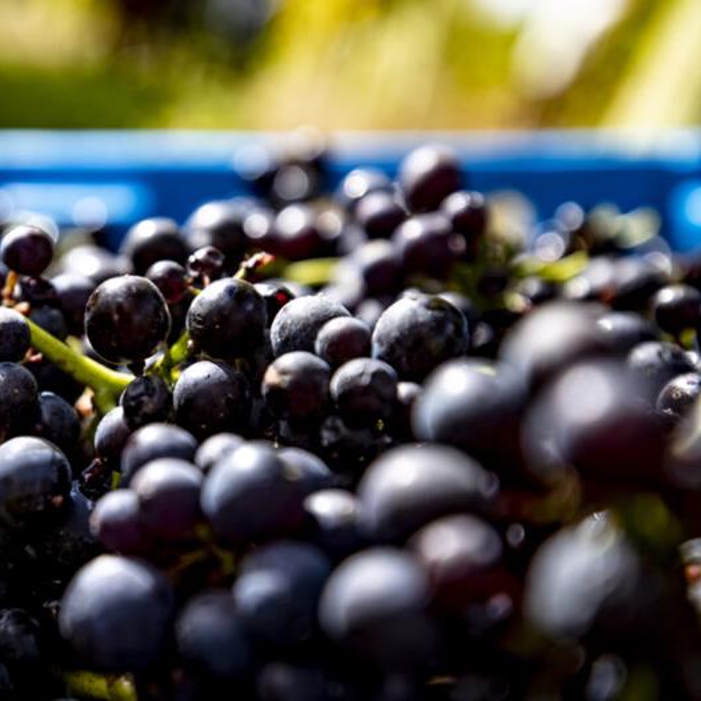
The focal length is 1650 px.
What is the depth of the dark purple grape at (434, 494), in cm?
23.7
